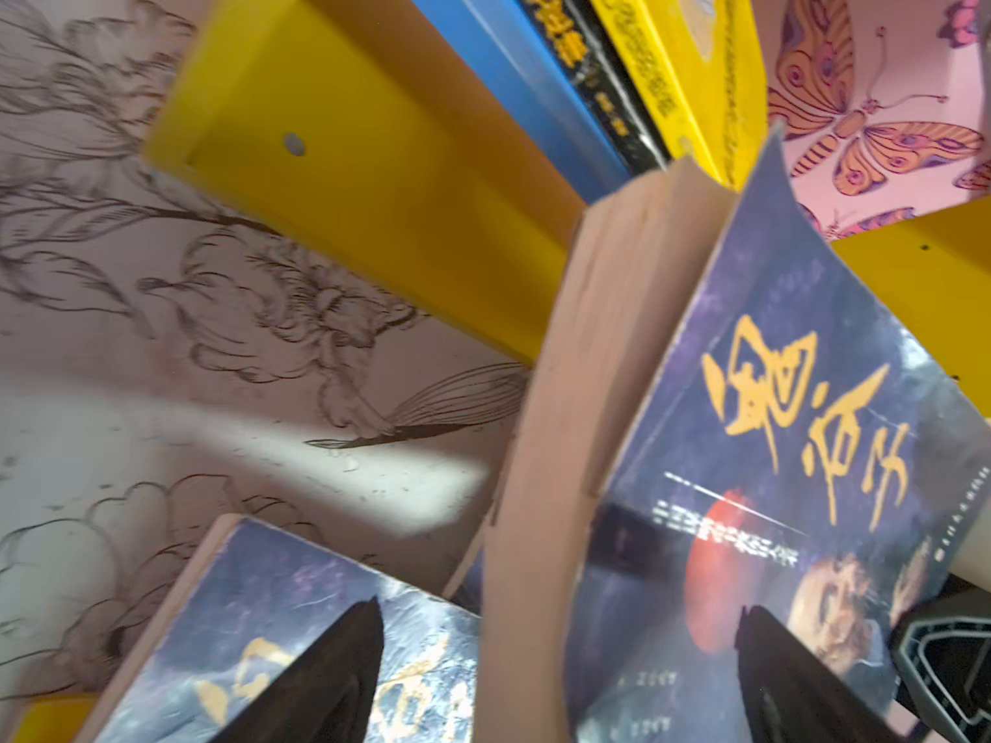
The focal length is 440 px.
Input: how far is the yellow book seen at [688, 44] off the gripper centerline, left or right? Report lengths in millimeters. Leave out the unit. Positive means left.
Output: -51
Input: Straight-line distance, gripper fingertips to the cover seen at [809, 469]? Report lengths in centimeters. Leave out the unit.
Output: 7.9
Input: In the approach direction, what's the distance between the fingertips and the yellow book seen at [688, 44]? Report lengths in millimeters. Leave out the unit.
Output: 134
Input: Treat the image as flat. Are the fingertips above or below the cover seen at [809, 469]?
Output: below
